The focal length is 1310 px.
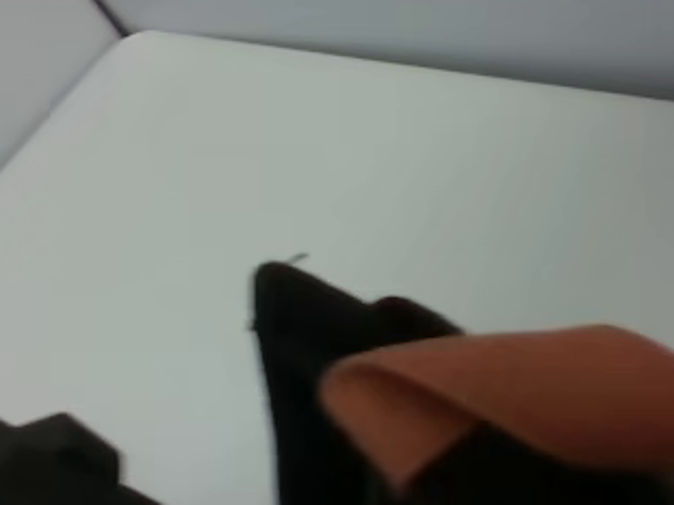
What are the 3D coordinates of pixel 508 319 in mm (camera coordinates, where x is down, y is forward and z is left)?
(25, 483, -63)

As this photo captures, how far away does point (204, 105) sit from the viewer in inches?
27.60

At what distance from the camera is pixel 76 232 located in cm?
68.2

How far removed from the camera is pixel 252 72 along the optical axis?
697 mm

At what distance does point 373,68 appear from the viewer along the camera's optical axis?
0.639 m

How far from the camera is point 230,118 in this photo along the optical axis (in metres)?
0.679

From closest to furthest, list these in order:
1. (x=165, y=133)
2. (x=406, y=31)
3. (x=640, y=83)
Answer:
(x=640, y=83), (x=406, y=31), (x=165, y=133)

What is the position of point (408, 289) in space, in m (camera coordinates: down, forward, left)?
(0.015, 0.522, -0.029)

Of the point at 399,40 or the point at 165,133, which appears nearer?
the point at 399,40

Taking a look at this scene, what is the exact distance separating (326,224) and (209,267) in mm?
63

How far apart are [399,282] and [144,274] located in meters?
0.155

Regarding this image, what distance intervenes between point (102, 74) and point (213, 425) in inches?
12.46

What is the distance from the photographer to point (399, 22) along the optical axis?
23.77 inches

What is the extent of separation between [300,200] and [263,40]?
0.140m

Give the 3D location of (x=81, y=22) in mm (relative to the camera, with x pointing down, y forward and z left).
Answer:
(-145, 832, 162)

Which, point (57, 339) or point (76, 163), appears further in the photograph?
point (76, 163)

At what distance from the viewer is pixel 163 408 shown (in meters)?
0.556

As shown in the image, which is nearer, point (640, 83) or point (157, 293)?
point (640, 83)

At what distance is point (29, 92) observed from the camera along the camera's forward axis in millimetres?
816

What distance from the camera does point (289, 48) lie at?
2.276ft

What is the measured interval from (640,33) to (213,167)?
237 millimetres

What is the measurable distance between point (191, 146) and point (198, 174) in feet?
0.087

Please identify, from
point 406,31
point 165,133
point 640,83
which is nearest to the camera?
point 640,83
